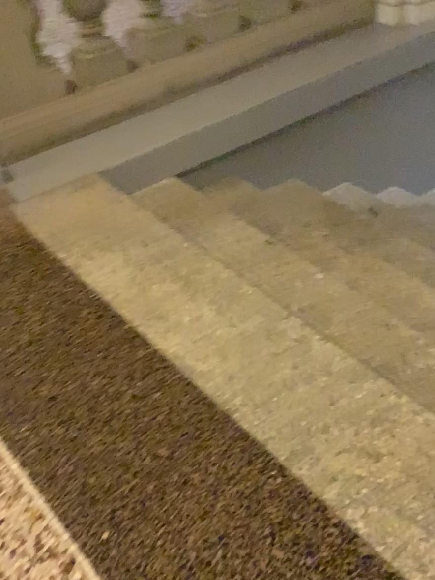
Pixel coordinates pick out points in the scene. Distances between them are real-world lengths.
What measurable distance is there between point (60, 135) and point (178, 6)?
167 cm

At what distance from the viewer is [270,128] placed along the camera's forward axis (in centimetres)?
337

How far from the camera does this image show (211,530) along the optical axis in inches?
62.6

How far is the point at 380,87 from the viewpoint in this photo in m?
3.73

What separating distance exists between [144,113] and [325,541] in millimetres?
2171

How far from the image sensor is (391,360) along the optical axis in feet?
7.03

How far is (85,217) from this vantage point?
2.67 m

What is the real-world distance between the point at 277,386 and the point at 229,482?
31 cm

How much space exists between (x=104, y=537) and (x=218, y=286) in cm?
86

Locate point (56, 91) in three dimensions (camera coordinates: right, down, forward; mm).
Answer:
(-629, -775, 3123)

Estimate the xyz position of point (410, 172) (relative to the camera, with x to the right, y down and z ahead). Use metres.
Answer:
(1.02, -0.62, 4.13)

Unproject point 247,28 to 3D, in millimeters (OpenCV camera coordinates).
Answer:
(136, -1144, 3501)

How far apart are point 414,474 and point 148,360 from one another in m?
0.75

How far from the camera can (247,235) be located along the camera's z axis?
2784 millimetres

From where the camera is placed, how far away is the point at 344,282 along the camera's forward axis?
257 centimetres

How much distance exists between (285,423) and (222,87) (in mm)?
1966

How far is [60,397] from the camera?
1962 millimetres

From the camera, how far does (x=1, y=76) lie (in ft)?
9.39
